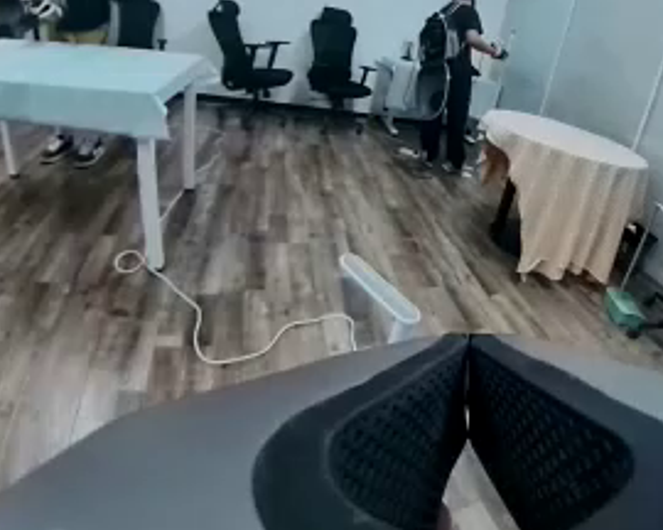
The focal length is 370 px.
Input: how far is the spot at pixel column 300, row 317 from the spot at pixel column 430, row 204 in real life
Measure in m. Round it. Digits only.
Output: 1.31
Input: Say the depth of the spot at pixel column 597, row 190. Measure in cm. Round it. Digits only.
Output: 140
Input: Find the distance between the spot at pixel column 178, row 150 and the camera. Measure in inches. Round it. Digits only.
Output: 102
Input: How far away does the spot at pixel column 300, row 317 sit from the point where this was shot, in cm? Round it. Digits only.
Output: 154
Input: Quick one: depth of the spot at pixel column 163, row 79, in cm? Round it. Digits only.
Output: 134
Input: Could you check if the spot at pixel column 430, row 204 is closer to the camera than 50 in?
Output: No
